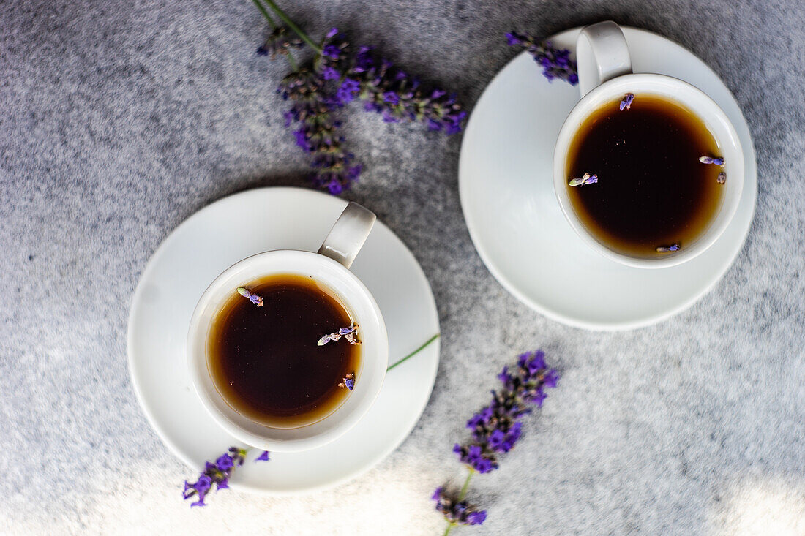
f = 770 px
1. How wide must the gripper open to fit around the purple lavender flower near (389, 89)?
About 20 millimetres.
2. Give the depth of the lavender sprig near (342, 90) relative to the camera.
About 323 millimetres.
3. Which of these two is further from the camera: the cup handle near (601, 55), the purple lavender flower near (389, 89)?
The purple lavender flower.
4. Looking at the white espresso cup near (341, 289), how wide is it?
About 71 millimetres.
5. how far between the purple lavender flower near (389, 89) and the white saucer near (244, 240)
About 89 millimetres.
